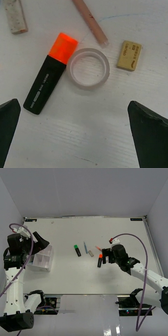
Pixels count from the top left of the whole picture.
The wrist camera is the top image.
Input: teleop here, will the tan block at (129, 55) fit between the pads at 1.1 cm open?
Output: no
Input: I'm about to grab the orange-capped highlighter at (50, 74). How wide is it? Reply in plain English.
Output: The width of the orange-capped highlighter at (50, 74) is 2.6 cm.
Input: Please report the distance between the lens and the orange-capped highlighter at (50, 74). Reply in plain English.
Output: Measured from the camera, the orange-capped highlighter at (50, 74) is 22.8 cm away.
Input: what length is the tan block at (129, 55)
Reply in plain English.
Output: The true length of the tan block at (129, 55), not its pixel size, is 3.5 cm.
Input: Give me a length estimate for the orange-capped highlighter at (50, 74). Reply in plain English.
Output: At its longest, the orange-capped highlighter at (50, 74) measures roughly 10.4 cm.
Input: Need depth of the pink pen at (82, 9) from the camera. Reply in plain English.
Output: The depth of the pink pen at (82, 9) is 23.2 cm.
